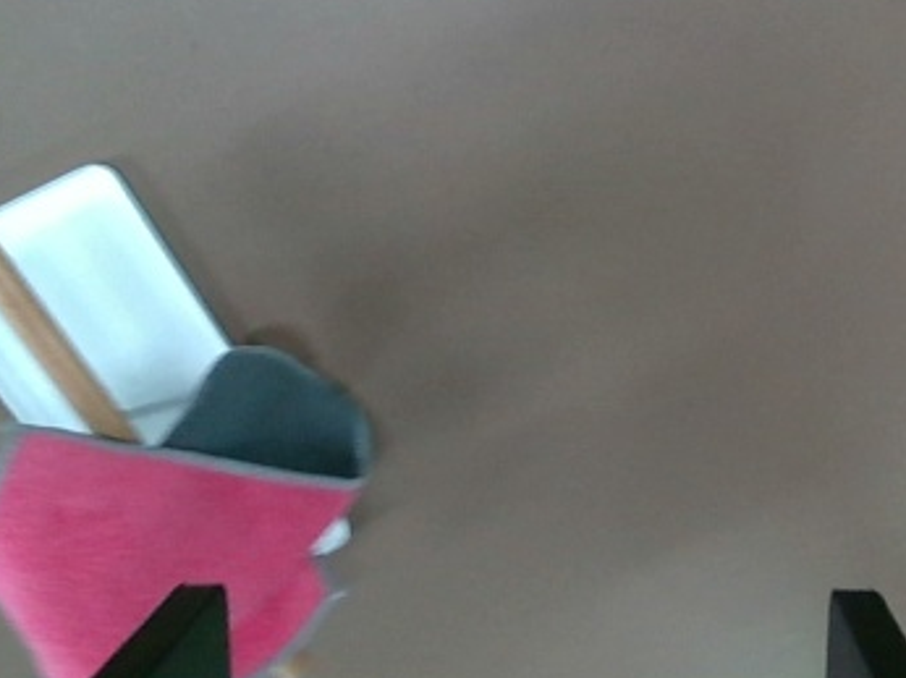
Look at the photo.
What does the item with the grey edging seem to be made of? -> It seems to be made of soft fabric.
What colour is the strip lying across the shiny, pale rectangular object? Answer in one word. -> Brown
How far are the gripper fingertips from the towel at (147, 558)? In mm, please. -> 307 mm
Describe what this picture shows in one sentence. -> A pink cloth with grey edging lies partly over a shiny, pale rectangular object with a brown strip across it, on a plain greyish-brown surface, with dark gripper tips at the bottom of the view.
